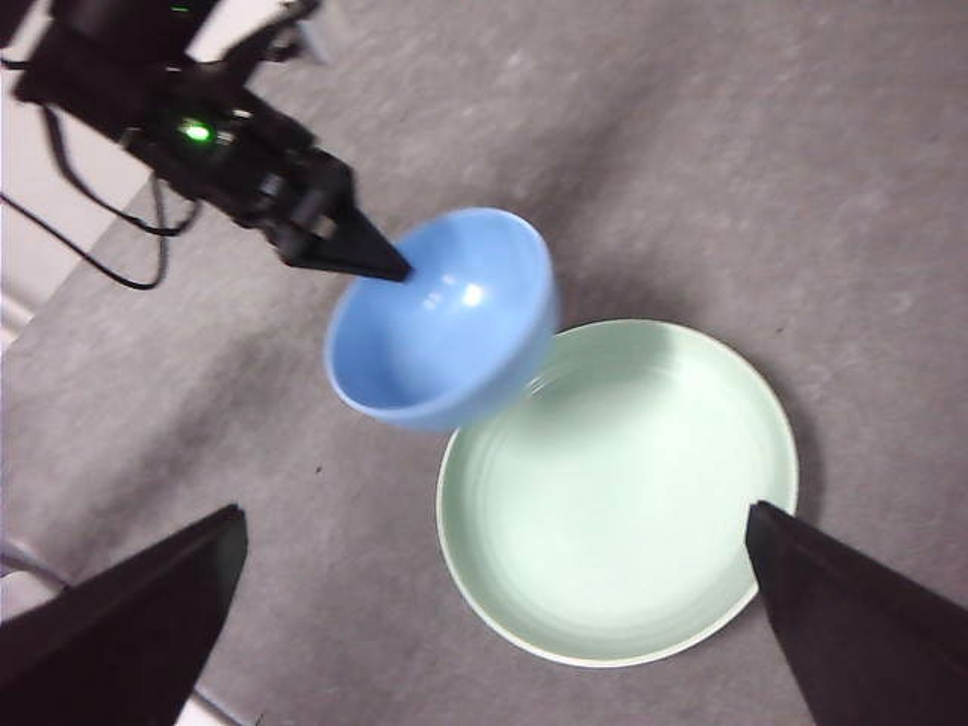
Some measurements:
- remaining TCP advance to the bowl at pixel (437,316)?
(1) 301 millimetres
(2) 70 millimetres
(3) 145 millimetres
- (1)
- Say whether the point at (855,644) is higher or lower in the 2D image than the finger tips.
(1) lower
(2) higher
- (1)
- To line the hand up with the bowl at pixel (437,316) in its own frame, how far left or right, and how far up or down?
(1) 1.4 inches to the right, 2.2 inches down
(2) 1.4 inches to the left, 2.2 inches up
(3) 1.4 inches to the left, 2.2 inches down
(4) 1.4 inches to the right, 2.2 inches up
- (3)
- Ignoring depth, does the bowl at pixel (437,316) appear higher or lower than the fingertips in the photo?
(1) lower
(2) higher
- (2)
